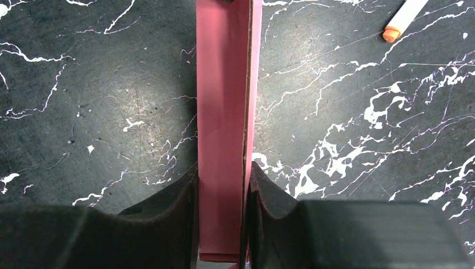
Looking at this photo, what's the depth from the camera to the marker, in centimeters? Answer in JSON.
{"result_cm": 18.2}

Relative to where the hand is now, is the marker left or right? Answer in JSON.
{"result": "right"}

